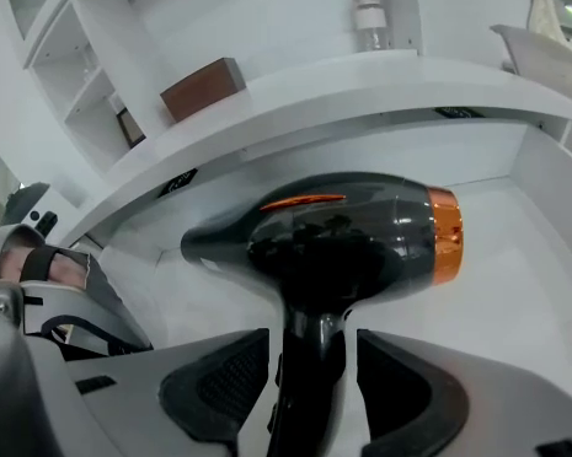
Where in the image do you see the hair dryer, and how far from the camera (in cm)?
(343,230), 8.7 cm

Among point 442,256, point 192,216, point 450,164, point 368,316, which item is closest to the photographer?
point 442,256

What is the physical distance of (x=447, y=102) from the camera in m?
0.072

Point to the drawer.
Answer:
(551,285)

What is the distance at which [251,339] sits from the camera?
0.088 meters

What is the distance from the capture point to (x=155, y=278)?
0.240 m

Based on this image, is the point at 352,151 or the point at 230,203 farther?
the point at 230,203

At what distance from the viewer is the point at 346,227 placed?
0.087 m

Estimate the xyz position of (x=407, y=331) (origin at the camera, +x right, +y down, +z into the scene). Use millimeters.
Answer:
(88, 75, 106)

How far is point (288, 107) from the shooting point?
0.290ft

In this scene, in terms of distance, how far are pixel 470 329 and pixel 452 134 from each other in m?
0.172

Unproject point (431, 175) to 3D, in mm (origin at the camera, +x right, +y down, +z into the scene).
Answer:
(154, -61, 161)

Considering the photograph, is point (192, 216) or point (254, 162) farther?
point (192, 216)

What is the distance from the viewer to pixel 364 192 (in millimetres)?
90

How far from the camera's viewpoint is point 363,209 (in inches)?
3.36

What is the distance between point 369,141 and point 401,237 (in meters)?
0.107

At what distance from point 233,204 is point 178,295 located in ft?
0.425

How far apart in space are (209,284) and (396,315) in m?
0.189

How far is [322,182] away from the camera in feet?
0.338
